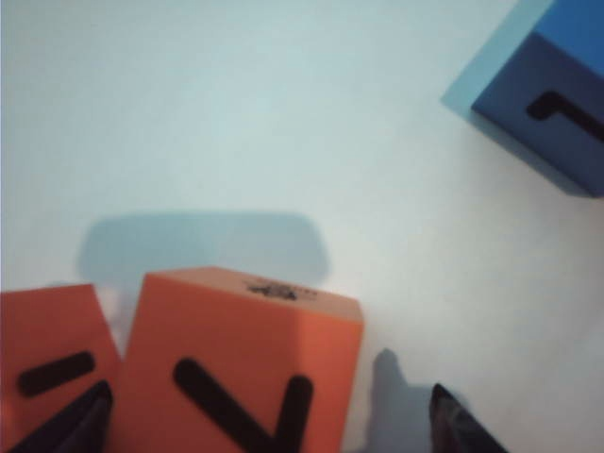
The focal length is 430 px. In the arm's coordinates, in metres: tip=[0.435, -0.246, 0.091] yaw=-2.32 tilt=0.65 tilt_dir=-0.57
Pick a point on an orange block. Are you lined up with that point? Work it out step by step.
Orange block: pixel (235, 368)
Going straight down, the gripper lands at: (268, 399)
Gap right in the picture ≈ -0.008 m
Gap up in the picture ≈ 0.007 m
Picture right, in the arm's axes = (cos(yaw), sin(yaw)) = (cos(-2.32), sin(-2.32)) = (-0.681, -0.732)
Picture up, in the arm's axes = (-sin(yaw), cos(yaw)) = (0.732, -0.681)
Move = gap right * picture right + gap up * picture up = -0.008 * (-0.681, -0.732) + 0.007 * (0.732, -0.681) = (0.011, 0.001) m
New position = tip + move = (0.435, -0.246) + (0.011, 0.001) = (0.446, -0.245) m
Distance to move = sqrt(0.011^2 + 0.001^2) = 0.011 m
Lined up (within 0.02 m)? 0.011 < 0.02, so yes
